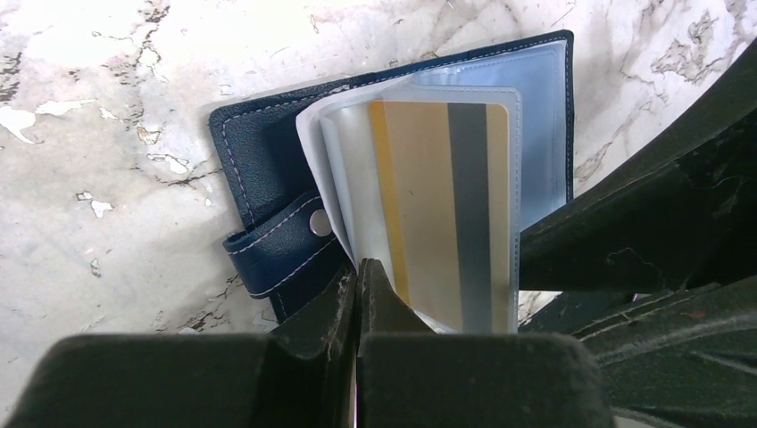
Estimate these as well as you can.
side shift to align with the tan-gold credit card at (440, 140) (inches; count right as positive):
+1.0
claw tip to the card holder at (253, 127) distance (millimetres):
64
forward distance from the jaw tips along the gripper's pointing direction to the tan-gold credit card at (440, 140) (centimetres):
1.0
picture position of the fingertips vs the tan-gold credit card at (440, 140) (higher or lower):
lower
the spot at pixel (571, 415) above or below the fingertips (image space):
below
